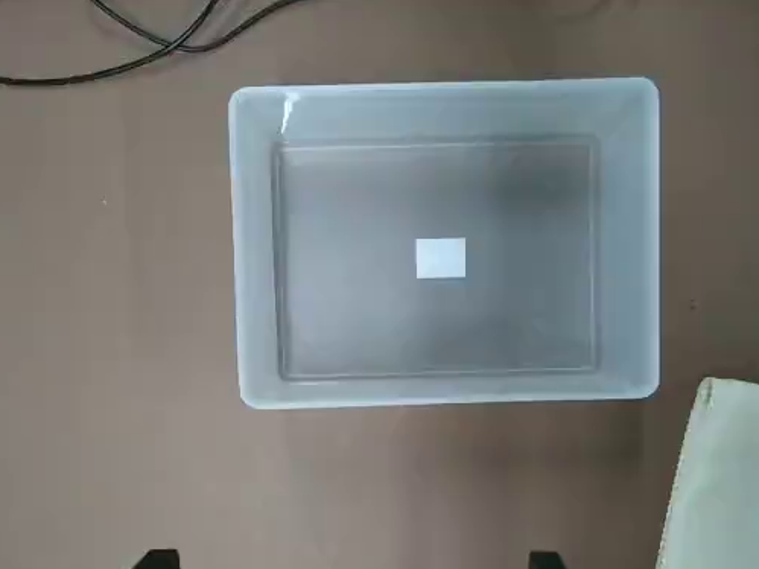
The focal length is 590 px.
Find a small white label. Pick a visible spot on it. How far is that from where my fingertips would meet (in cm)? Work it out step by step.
Where the fingertips would meet: at (357, 560), depth ≈ 15.6 cm
Small white label: at (441, 260), depth ≈ 54.8 cm
Forward = object depth − fingertip depth = 54.8 − 15.6 = 39.2 cm
Right of the fingertips ≈ 5.7 cm
Down from the fingertips ≈ -15.1 cm
Total distance = √(forward² + right² + down²) = √(39.2² + 5.7² + (-15.1)²) = 42.4 cm
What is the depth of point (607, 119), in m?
0.504
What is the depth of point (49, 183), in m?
0.541
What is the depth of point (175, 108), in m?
0.537
